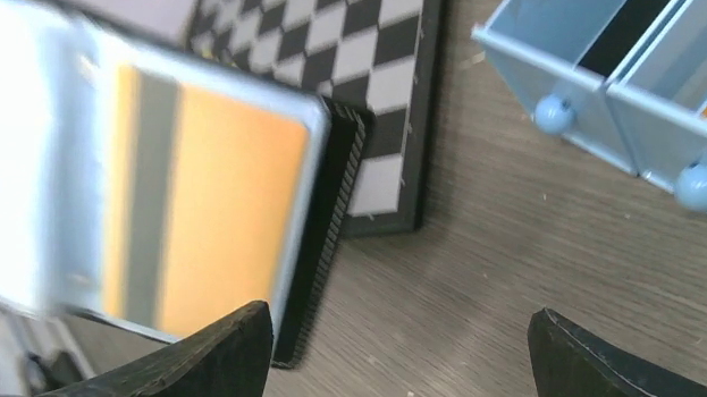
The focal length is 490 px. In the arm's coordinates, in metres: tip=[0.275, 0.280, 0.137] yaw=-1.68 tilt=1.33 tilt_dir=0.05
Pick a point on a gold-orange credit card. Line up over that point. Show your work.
Gold-orange credit card: pixel (207, 157)
Where the gripper would land: (533, 376)
Gap right in the picture ≈ -0.029 m
Gap up in the picture ≈ 0.038 m
Picture right, in the arm's axes = (cos(yaw), sin(yaw)) = (cos(-1.68), sin(-1.68)) = (-0.109, -0.994)
Picture up, in the arm's axes = (-sin(yaw), cos(yaw)) = (0.994, -0.109)
Move = gap right × picture right + gap up × picture up = -0.029 × (-0.109, -0.994) + 0.038 × (0.994, -0.109) = (0.041, 0.025) m
Goal = tip + move = (0.275, 0.280) + (0.041, 0.025) = (0.316, 0.305) m
Distance to move = √(0.041² + 0.025²) = 0.048 m
Lined up before the move (within 0.02 m)? 0.048 ≥ 0.02, so no
